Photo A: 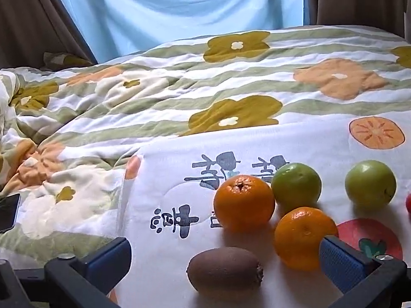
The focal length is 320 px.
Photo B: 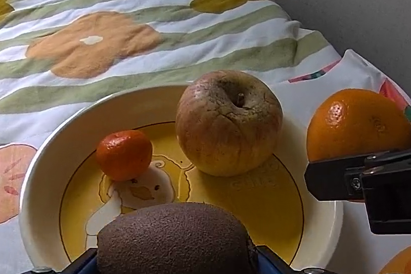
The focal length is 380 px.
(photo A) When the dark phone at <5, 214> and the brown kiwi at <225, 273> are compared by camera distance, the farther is the dark phone.
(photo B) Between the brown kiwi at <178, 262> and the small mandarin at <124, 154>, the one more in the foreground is the brown kiwi.
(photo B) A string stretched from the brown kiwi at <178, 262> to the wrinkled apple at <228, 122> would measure 0.115 meters.
